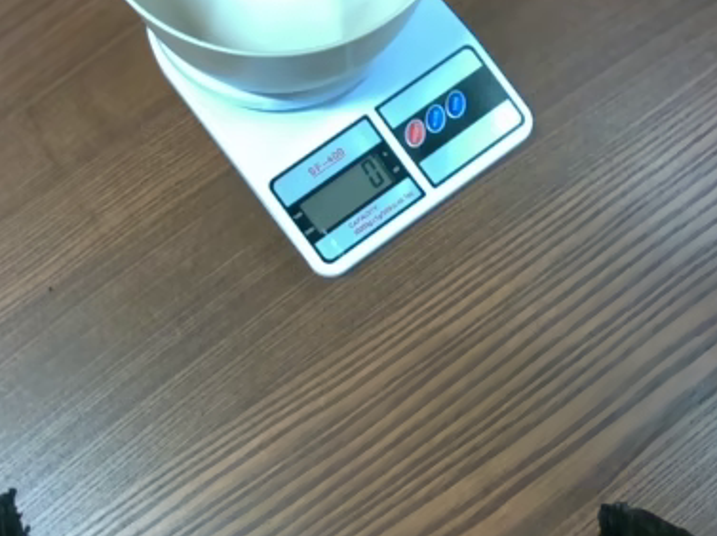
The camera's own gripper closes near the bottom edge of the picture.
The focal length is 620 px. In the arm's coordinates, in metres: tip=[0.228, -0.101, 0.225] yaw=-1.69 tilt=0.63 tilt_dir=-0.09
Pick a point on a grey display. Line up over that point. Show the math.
Grey display: at (347, 173)
Where the gripper would land: (332, 456)
Offset right in the image ≈ 0.006 m
Offset up in the image ≈ 0.150 m
Image right, in the arm's axes = (cos(yaw), sin(yaw)) = (cos(-1.69), sin(-1.69)) = (-0.119, -0.993)
Image up, in the arm's axes = (-sin(yaw), cos(yaw)) = (0.993, -0.119)
Move = offset right × image right + offset up × image up = 0.006 × (-0.119, -0.993) + 0.150 × (0.993, -0.119) = (0.148, -0.024) m
Target = tip + move = (0.228, -0.101) + (0.148, -0.024) = (0.376, -0.125) m
Distance to move = √(0.148² + (-0.024)²) = 0.150 m
Lined up before the move (within 0.02 m)? 0.150 ≥ 0.02, so no
